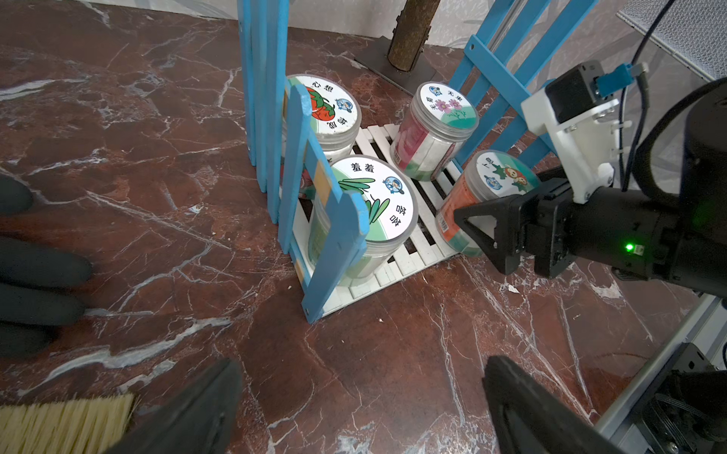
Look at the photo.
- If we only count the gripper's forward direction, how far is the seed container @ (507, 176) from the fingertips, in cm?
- 19.6 cm
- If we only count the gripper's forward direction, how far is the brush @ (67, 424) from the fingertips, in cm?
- 2.8 cm
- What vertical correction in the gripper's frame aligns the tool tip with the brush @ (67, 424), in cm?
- down by 9.0 cm
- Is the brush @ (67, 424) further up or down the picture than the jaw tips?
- down
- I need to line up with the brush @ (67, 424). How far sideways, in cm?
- left by 18.7 cm
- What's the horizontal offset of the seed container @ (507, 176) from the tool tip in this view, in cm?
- right by 15.2 cm
